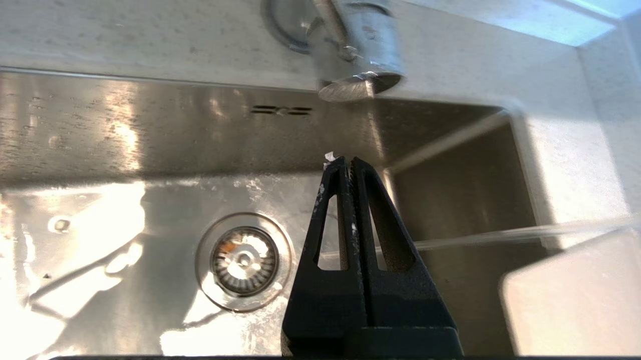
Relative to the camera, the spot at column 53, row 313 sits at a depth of 330 mm.
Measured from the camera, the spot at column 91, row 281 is 347 mm away.
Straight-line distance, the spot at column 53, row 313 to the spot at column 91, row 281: 42 mm.
